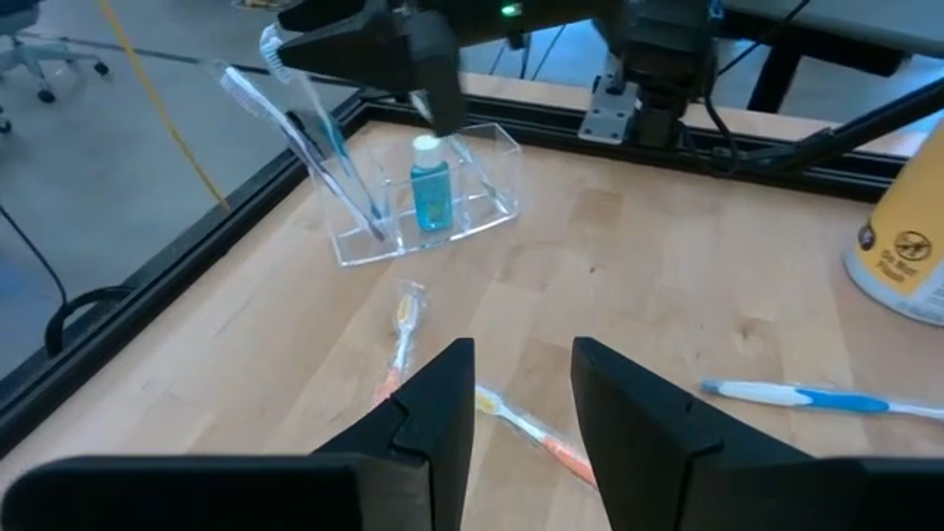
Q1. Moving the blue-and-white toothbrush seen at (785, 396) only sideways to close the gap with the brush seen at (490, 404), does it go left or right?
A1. left

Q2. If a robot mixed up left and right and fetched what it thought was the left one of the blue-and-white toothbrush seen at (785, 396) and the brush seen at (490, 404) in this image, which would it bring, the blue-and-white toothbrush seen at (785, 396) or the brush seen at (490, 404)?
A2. the blue-and-white toothbrush

